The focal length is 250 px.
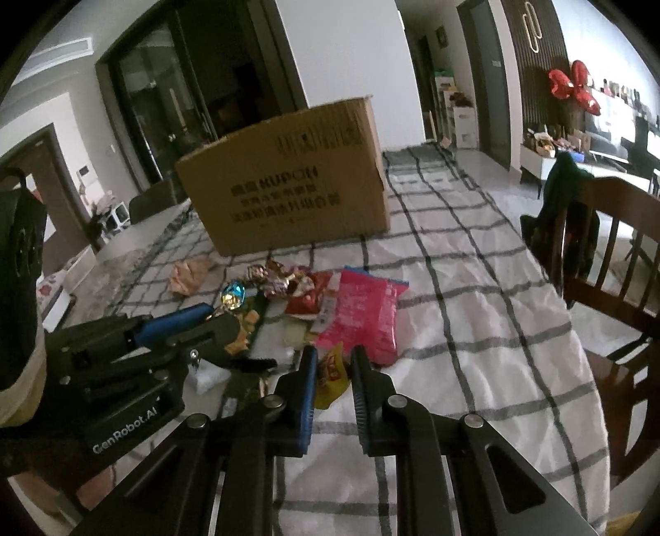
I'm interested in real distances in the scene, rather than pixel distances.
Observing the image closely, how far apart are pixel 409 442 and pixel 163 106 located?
2.135 m

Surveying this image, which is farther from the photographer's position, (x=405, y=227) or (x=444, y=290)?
(x=405, y=227)

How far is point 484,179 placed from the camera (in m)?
1.939

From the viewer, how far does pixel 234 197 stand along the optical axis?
0.855 ft

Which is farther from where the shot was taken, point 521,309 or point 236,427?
point 521,309

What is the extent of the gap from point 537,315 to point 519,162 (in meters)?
2.526

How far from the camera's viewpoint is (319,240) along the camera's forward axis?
294 mm

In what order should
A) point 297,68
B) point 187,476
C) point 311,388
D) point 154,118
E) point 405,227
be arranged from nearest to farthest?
point 187,476
point 311,388
point 405,227
point 297,68
point 154,118

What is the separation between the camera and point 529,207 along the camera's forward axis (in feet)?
4.815

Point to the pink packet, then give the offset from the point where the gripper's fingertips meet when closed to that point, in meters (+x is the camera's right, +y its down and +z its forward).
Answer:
[363,317], offset (0.019, -0.013, 0.044)

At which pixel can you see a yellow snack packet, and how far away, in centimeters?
(330, 375), 10.9 centimeters

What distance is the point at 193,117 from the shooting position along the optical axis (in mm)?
1265

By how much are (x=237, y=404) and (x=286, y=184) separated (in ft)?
0.683

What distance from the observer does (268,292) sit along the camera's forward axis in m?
0.229

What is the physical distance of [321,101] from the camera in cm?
109.6

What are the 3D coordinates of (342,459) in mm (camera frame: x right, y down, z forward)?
(5, 101, 122)

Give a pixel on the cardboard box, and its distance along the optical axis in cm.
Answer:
(288, 185), 24.6 cm

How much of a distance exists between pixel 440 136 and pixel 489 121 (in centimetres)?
77.3

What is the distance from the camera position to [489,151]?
2.446 metres

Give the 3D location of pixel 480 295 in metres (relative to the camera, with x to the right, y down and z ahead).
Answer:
(0.118, 0.010, 0.182)
